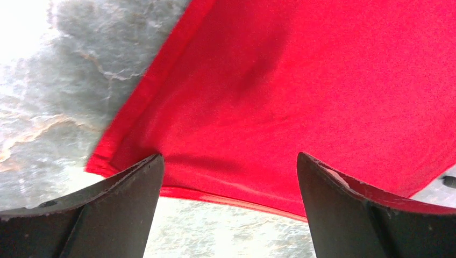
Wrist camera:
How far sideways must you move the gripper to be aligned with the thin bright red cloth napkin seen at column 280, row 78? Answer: 34 millimeters to the right
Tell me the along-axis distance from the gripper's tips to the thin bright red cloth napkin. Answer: Around 39 millimeters
